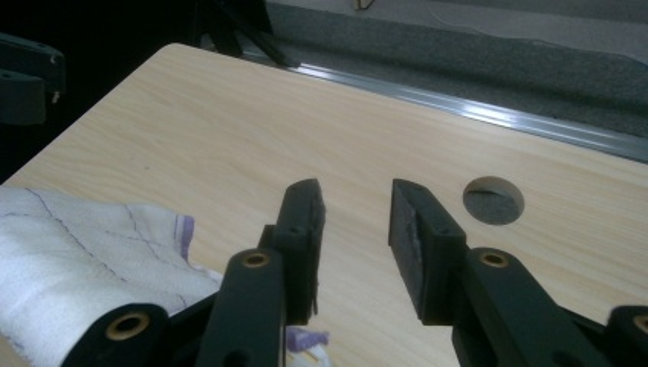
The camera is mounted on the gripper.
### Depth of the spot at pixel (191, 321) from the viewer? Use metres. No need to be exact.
0.06 metres

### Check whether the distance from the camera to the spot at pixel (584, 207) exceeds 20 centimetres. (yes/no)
Yes

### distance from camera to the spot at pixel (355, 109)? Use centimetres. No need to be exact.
38 centimetres

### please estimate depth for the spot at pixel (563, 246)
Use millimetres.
258 millimetres

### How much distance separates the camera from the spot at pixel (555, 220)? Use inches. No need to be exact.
11 inches

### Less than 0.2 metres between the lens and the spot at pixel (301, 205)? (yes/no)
Yes

